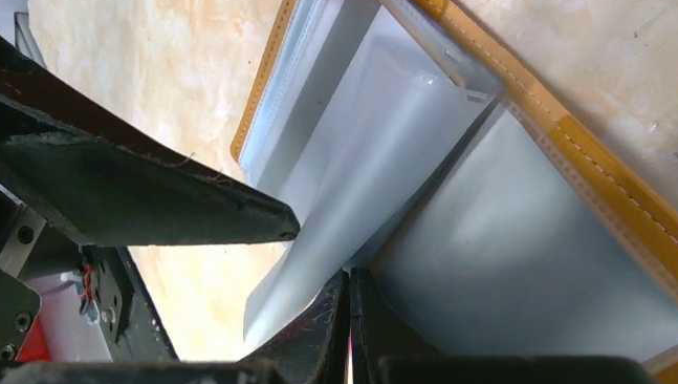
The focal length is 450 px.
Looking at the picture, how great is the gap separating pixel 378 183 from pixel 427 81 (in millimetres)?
30

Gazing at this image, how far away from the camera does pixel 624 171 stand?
8.7 cm

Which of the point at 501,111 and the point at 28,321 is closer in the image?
the point at 501,111

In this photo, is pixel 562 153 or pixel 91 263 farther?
pixel 91 263

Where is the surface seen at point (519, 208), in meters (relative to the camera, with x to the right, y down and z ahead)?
(0.041, 0.004, 0.102)

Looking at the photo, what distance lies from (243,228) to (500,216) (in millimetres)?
72

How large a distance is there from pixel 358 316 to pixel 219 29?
6.16 inches

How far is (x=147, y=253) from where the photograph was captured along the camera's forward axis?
31.9 centimetres

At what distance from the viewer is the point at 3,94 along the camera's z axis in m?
0.104

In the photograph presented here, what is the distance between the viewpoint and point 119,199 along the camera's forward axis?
0.421 ft

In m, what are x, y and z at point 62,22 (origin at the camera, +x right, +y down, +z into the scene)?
(-0.239, -0.146, 0.411)

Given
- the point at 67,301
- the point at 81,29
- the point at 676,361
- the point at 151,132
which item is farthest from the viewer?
the point at 67,301

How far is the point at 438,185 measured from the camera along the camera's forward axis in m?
0.119

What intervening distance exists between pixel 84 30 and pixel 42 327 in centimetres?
52.8

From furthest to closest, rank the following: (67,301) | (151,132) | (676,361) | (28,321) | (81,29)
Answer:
(67,301) > (81,29) > (151,132) > (28,321) > (676,361)

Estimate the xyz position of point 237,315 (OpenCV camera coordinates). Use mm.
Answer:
(-51, 62, 229)

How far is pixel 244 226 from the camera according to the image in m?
0.133

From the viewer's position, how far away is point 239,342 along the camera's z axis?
0.756ft

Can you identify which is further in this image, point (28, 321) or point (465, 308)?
point (28, 321)

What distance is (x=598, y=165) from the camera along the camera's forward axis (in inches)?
3.55

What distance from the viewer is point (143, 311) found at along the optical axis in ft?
1.105

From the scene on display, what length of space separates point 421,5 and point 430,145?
0.038m
